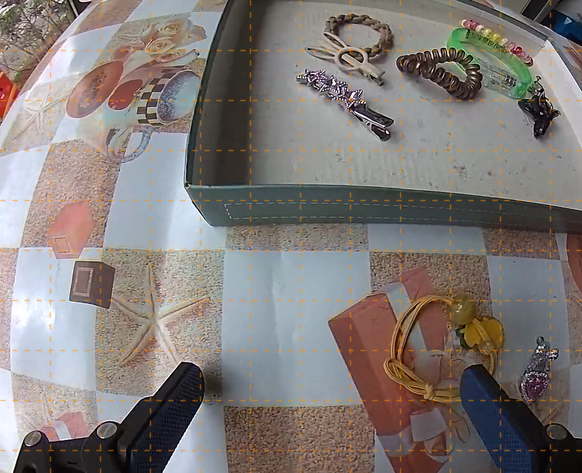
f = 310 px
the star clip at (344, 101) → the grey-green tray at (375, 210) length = 0.068 m
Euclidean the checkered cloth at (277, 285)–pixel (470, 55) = 0.190 m
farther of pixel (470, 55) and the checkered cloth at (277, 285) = pixel (470, 55)
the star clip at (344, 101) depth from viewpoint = 0.149 m
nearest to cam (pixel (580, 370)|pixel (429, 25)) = pixel (580, 370)
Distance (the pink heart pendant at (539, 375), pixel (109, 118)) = 0.276 m
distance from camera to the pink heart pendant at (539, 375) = 0.104 m
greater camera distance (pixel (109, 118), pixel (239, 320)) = pixel (109, 118)
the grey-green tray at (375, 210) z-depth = 0.119 m
